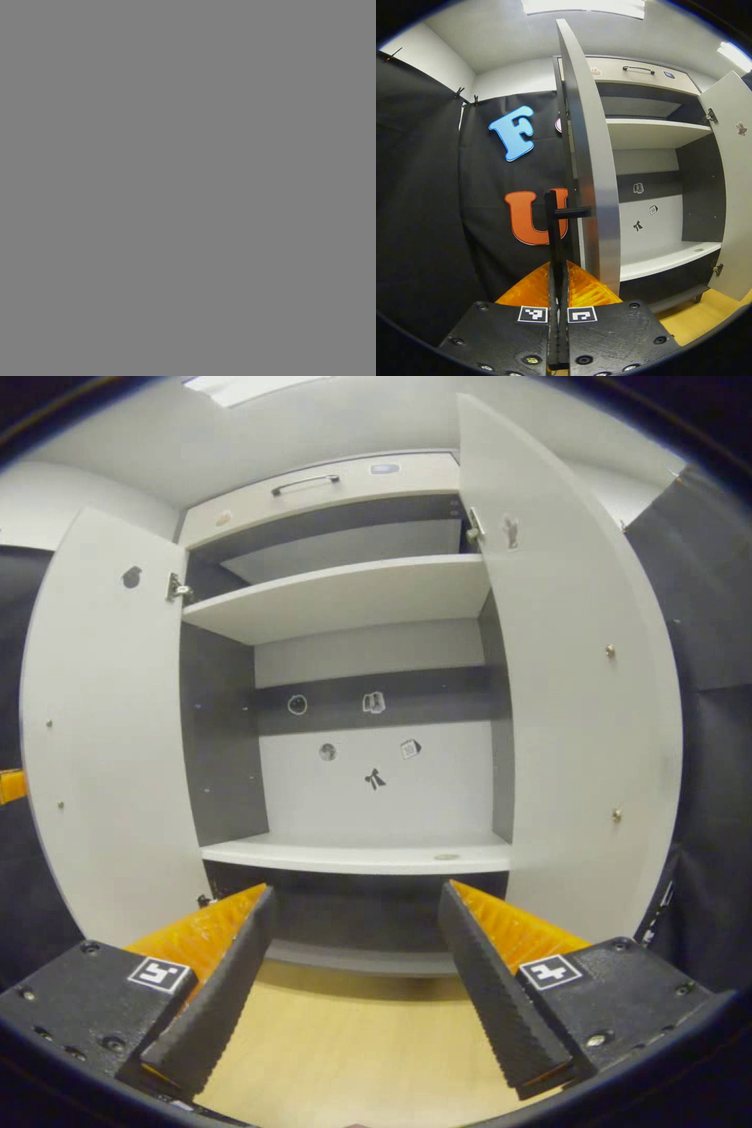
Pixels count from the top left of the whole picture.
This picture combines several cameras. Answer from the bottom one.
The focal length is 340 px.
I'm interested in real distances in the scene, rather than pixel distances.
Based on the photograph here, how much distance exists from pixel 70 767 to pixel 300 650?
20.77 inches

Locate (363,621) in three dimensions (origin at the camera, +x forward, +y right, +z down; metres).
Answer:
(0.592, -0.021, -0.280)

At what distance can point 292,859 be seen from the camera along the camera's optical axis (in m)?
0.465

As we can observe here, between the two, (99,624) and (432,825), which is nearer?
(99,624)

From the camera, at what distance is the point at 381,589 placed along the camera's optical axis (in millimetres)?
445

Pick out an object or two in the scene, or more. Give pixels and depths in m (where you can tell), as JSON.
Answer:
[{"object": "tall white-fronted double-door shoe cabinet", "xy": [369, 689], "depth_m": 0.679}, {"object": "pale wooden floor", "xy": [359, 1034]}]

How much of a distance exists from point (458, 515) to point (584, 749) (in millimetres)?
490

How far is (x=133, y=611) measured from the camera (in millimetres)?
360

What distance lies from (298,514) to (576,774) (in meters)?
0.542

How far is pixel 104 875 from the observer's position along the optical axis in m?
0.315

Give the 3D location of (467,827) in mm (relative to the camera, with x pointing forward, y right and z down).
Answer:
(670, 194, 176)

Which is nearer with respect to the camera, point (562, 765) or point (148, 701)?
point (562, 765)

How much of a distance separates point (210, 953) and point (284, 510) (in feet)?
1.990

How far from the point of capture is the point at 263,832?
72.5cm

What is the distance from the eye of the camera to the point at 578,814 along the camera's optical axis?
0.654 feet

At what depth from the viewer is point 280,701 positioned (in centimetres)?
70.8

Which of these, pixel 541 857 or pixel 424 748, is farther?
pixel 424 748

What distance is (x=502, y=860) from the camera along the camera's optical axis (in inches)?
15.50
